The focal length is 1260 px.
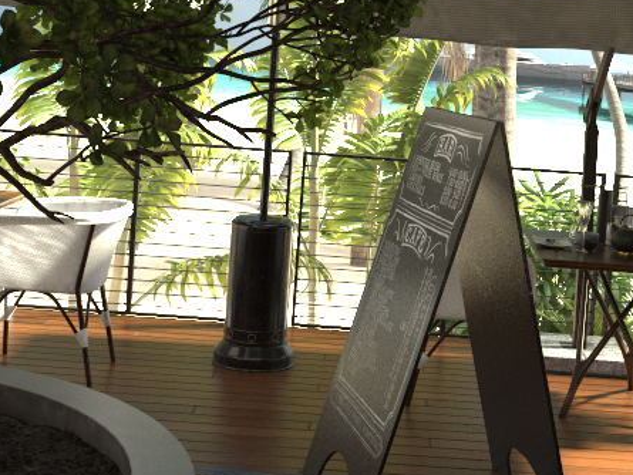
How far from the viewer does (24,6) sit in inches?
117

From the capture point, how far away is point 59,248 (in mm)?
5675

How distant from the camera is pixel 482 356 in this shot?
4755 mm

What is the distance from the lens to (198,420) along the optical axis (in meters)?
5.39

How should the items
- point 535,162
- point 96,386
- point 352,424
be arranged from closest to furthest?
point 352,424, point 96,386, point 535,162

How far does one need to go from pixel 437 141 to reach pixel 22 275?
2.20 m

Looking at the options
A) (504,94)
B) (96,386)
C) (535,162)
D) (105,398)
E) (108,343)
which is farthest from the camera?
(535,162)

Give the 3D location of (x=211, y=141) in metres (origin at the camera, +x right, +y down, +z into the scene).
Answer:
(-0.88, -0.81, 10.70)

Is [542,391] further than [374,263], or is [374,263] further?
[374,263]

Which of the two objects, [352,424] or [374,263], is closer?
[352,424]

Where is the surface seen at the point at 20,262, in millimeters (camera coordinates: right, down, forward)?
(-1291, 101, 5710)

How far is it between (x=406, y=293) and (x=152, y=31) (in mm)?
2711

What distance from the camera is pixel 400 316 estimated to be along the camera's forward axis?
428cm

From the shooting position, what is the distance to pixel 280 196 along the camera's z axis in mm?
12614

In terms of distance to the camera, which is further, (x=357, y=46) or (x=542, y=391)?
(x=542, y=391)

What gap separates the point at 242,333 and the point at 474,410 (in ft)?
3.96

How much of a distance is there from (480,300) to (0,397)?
7.49 feet

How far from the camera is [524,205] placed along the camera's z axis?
38.1ft

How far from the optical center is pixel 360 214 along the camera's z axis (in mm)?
11803

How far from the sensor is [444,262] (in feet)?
13.2

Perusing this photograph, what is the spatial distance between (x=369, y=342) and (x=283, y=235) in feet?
5.69

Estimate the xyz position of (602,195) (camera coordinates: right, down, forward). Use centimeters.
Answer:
(137, -20, 595)

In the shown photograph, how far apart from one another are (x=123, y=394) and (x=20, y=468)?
344cm
